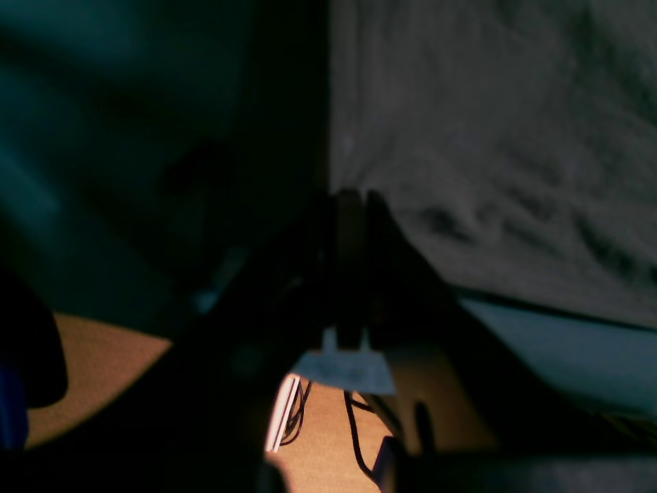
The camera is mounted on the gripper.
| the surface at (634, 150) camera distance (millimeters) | 169 |
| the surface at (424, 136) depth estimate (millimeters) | 141 |
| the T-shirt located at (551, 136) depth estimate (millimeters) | 156 |
